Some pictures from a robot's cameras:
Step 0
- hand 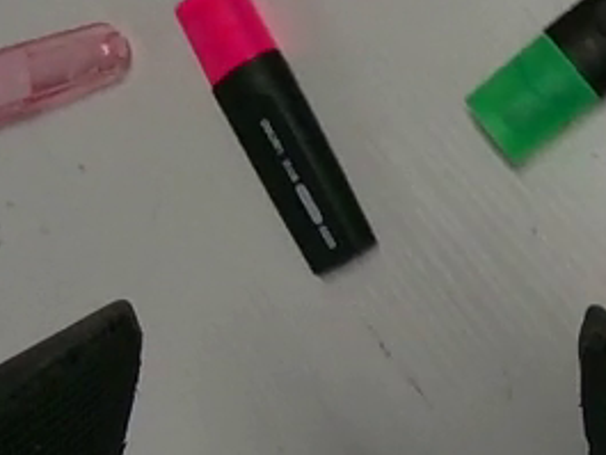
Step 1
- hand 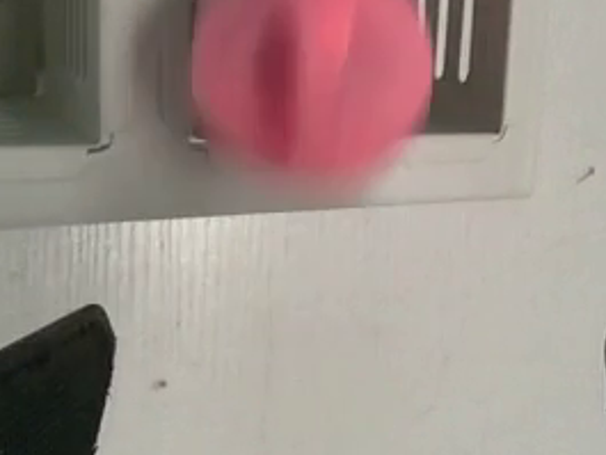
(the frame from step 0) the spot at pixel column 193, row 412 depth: 13 inches
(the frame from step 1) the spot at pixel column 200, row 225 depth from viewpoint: 13 inches
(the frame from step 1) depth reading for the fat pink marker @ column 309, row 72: 6 inches
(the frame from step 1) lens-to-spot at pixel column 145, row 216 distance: 7 inches
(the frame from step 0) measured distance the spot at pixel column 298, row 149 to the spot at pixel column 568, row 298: 4 inches
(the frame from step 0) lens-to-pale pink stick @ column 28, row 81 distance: 13 inches
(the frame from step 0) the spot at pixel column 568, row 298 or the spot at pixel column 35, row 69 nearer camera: The spot at pixel column 568, row 298
